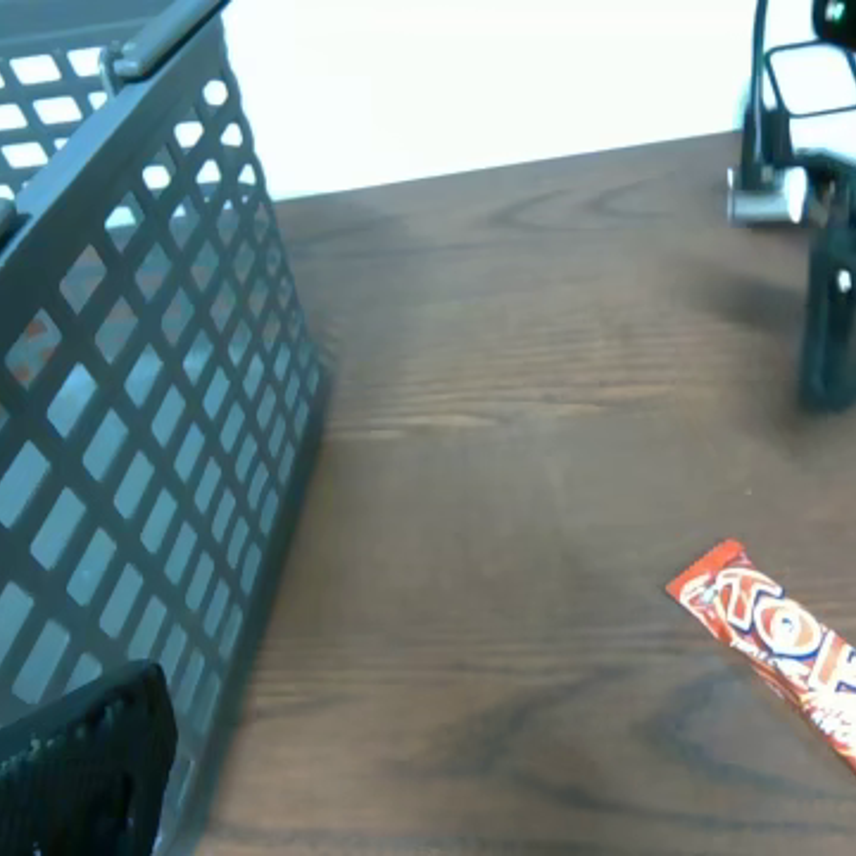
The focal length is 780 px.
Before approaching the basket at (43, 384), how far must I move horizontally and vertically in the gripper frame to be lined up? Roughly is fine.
left 0.15 metres / down 0.02 metres

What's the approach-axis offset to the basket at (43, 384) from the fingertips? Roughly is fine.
roughly 0.15 metres

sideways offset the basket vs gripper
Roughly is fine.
left 0.15 metres

